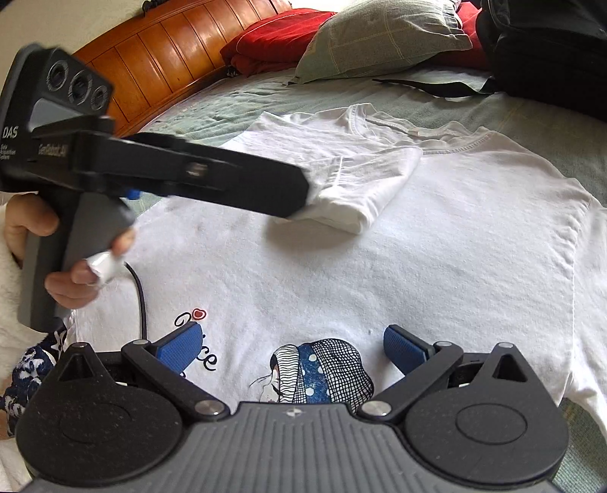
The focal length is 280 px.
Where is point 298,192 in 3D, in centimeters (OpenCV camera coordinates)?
(0.2, -2.4, 9.8)

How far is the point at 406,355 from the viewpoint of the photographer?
10.6 centimetres

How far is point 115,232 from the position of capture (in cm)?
14.4

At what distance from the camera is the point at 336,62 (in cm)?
51.2

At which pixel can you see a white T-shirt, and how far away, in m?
(436, 247), 0.170 m

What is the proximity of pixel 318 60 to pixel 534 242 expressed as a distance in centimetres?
62.1

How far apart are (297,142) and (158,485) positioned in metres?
0.369

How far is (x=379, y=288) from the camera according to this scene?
168 mm

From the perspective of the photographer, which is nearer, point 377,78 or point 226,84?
point 377,78

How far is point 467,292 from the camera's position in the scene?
14.2 cm

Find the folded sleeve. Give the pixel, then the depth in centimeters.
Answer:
[360, 190], 22.3 centimeters

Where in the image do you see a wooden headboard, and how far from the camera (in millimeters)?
(171, 49), 971 millimeters

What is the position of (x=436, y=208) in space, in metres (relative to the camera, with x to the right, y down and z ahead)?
(0.107, -0.039, 0.191)

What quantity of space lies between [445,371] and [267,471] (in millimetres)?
58

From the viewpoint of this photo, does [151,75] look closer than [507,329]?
No

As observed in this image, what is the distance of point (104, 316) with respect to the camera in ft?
0.828

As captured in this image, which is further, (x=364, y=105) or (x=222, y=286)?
(x=364, y=105)

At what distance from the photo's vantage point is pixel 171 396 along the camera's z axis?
2.37 inches

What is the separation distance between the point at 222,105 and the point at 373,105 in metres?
0.483

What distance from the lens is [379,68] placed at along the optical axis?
1.515 ft
